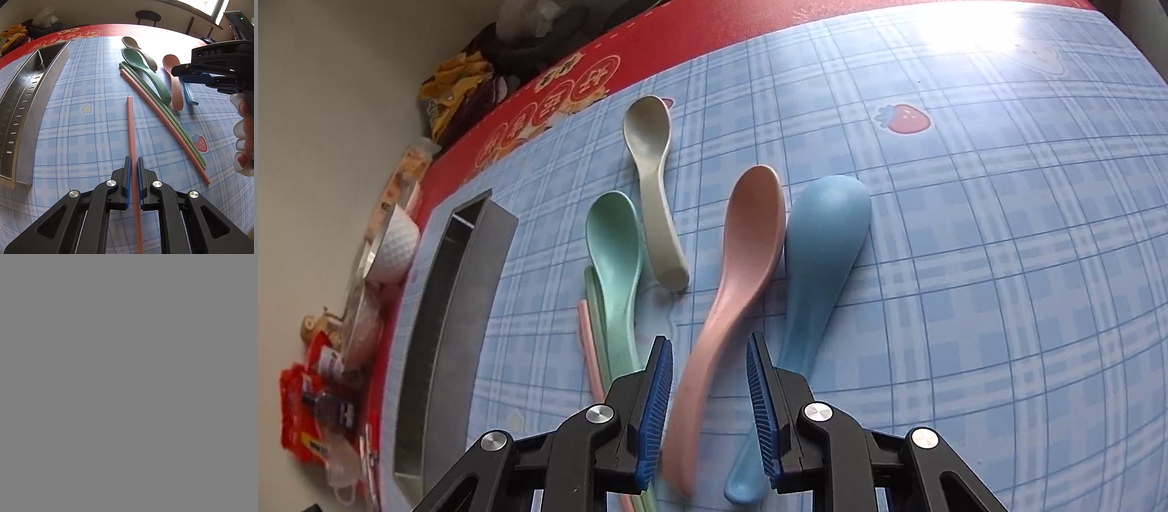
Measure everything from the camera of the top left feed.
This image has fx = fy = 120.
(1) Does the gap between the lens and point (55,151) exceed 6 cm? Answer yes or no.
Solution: Yes
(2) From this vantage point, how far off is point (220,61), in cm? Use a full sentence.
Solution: In this image, the depth of point (220,61) is roughly 8.4 cm.
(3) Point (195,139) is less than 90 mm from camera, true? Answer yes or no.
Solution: No
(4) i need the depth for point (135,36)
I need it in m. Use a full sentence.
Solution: From the lens, point (135,36) is about 0.310 m away.
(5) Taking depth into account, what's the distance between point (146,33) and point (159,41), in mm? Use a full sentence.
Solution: Going straight from point (146,33) to point (159,41) covers 88 mm.
